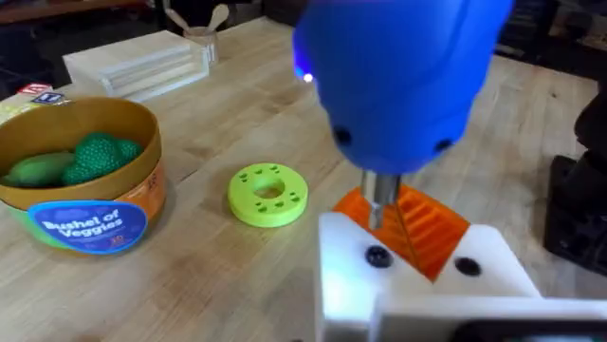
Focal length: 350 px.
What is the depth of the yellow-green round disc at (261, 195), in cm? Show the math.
Actual span ≈ 8.6 cm
Opposite edges: (228, 195), (307, 195)
Apparent span = 307 − 228 = 79 px
Depth = focal length × actual span ÷ apparent span = 350 × 8.6 ÷ 79 = 38.1 cm
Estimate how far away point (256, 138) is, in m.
0.487
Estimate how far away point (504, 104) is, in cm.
62.3
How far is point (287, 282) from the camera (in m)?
0.314
